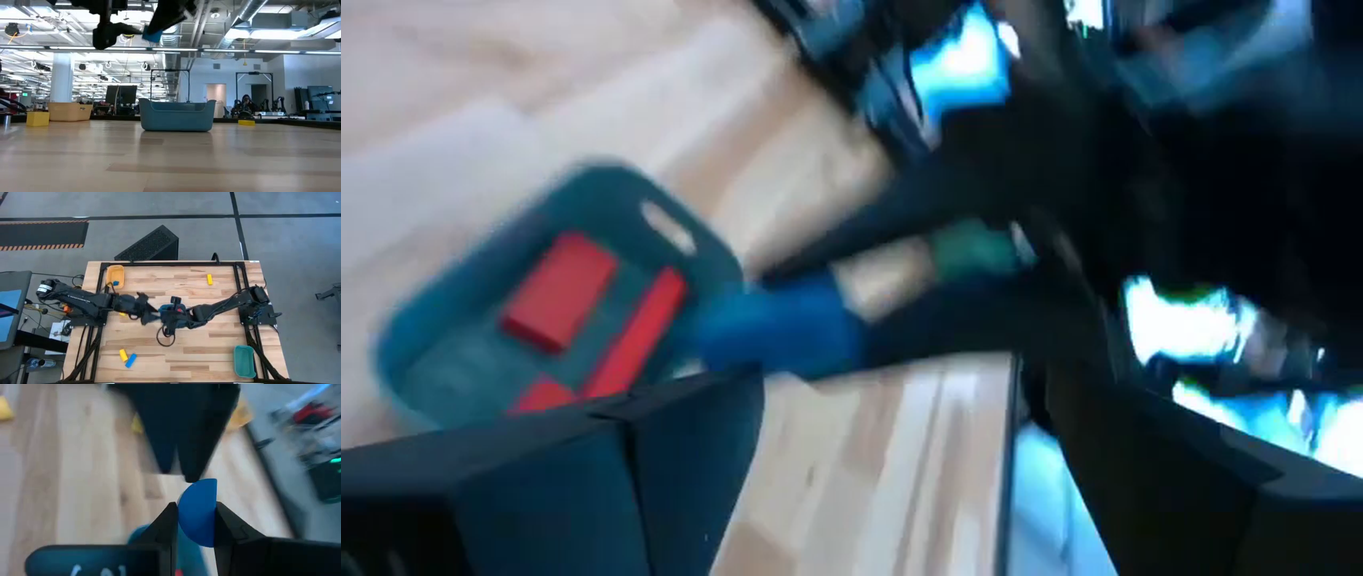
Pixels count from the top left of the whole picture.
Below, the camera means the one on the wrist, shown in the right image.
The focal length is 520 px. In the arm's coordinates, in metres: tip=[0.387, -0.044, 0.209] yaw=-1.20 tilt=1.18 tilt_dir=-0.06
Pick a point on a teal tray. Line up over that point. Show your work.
Teal tray: pixel (459, 320)
Going straight down, the gripper lands at: (544, 541)
Gap right in the image ≈ -0.069 m
Gap up in the image ≈ 0.083 m
Image right, in the arm's axes = (cos(yaw), sin(yaw)) = (cos(-1.20), sin(-1.20)) = (0.362, -0.932)
Image up, in the arm's axes = (-sin(yaw), cos(yaw)) = (0.932, 0.362)
Move = gap right * image right + gap up * image up = -0.069 * (0.362, -0.932) + 0.083 * (0.932, 0.362) = (0.052, 0.094) m
New position = tip + move = (0.387, -0.044) + (0.052, 0.094) = (0.439, 0.050) m
Length of the move = sqrt(0.052^2 + 0.094^2) = 0.107 m
Lined up before the move (within 0.02 m)? 0.107 >= 0.02, so no
